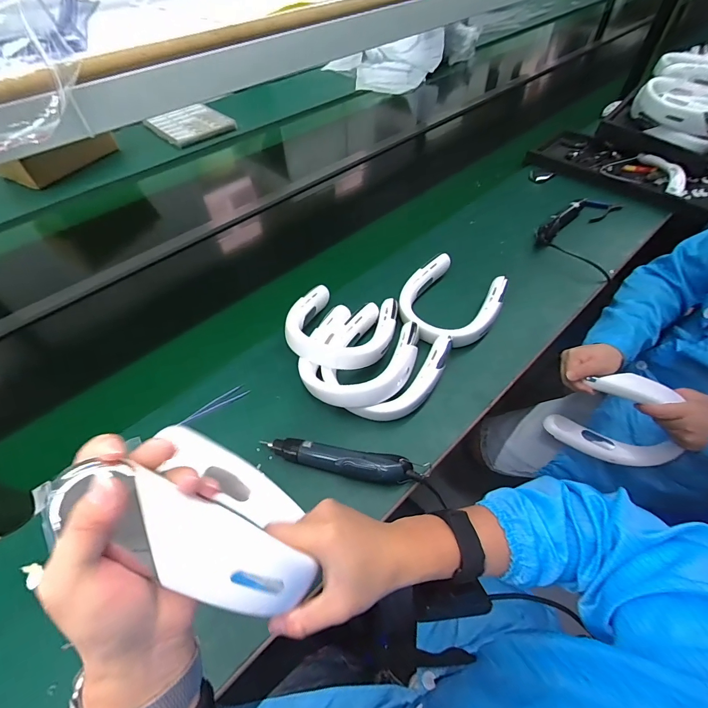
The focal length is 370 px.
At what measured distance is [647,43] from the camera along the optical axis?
111.5 centimetres

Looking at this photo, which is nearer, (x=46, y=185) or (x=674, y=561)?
(x=674, y=561)

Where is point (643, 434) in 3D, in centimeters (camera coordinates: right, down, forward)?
(57.1, 15.8, 72.4)

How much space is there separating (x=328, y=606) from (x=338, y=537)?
4.8 centimetres

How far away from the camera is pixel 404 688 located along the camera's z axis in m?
0.49

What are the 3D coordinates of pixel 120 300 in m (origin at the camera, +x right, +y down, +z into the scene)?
(-0.782, -0.179, 1.231)

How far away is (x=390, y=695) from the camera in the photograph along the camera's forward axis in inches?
19.21

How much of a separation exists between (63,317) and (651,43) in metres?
1.97

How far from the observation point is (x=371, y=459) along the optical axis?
529mm

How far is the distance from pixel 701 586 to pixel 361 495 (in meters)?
0.37

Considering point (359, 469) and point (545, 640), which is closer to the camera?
point (545, 640)

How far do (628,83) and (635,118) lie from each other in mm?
225

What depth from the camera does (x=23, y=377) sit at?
113.0 cm

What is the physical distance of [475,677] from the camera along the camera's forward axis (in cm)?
40.6

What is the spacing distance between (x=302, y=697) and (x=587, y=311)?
32.89 inches

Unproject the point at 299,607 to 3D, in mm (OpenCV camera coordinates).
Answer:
(-41, 192, 278)

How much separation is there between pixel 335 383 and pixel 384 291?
0.25m

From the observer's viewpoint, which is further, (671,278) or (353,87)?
(353,87)

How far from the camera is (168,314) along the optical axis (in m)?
1.33

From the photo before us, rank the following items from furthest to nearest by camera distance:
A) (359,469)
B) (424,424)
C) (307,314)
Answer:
(307,314) → (424,424) → (359,469)

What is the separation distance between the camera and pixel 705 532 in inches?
12.51

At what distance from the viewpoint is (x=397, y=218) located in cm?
107.8

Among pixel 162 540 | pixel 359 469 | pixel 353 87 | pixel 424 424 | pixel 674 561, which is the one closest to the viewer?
pixel 162 540
